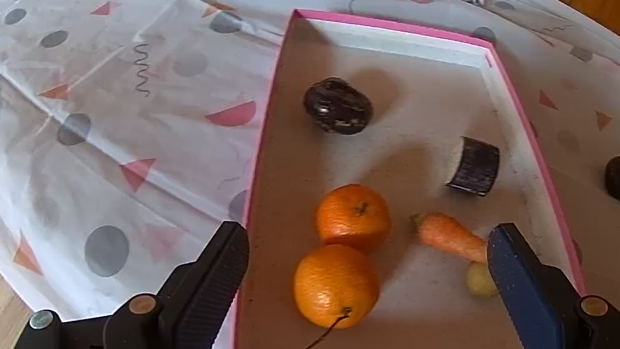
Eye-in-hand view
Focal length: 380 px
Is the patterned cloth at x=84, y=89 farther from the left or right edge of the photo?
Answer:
right
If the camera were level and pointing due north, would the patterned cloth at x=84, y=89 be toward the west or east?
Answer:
west
